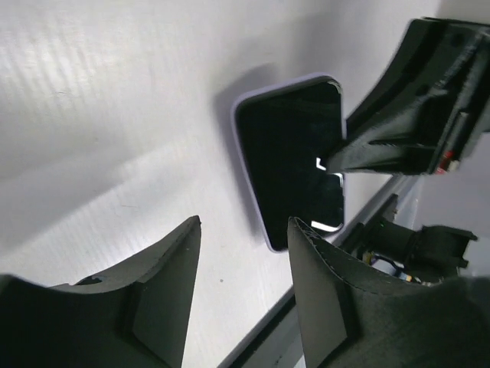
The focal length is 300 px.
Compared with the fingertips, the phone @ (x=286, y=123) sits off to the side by 1 inch right.
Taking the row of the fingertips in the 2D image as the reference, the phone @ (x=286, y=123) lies above it.
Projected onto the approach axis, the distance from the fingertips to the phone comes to 3 inches.
